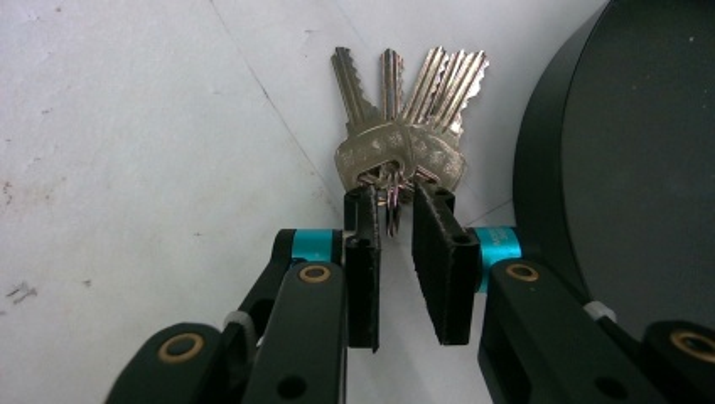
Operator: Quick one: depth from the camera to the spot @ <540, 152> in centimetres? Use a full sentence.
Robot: The range from the camera to the spot @ <540, 152> is 10.0cm.
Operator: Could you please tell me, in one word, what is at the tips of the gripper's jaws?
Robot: Keys
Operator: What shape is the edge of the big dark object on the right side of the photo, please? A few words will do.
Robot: Rounded and curved
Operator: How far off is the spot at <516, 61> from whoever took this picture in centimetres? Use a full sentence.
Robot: The range from the camera to the spot at <516, 61> is 11.9cm.
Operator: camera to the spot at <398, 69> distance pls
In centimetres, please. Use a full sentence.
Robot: The depth of the spot at <398, 69> is 11.8cm.
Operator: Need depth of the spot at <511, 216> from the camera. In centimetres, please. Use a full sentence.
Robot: The spot at <511, 216> sits 11.7cm from the camera.
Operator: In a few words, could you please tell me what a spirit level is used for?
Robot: Checking that surfaces are level
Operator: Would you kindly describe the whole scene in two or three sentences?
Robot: A black gripper with teal parts reaches in from the bottom of the photo, its jaws at a bunch of silver-coloured metal keys. The keys are fanned out over a whitish surface with some faint lines and marks. A large dark object with a curved edge fills much of the right side.
